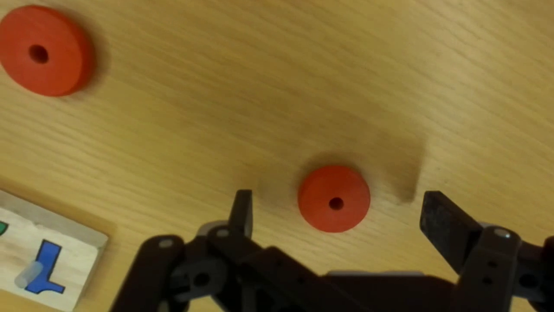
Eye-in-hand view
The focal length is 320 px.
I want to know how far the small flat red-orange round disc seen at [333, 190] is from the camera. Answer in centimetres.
15.9 cm

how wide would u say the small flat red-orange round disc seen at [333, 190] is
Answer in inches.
1.4 in

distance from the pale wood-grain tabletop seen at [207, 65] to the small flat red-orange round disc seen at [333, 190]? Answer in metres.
0.085 m

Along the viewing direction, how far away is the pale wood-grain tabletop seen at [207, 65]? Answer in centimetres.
14.4 cm

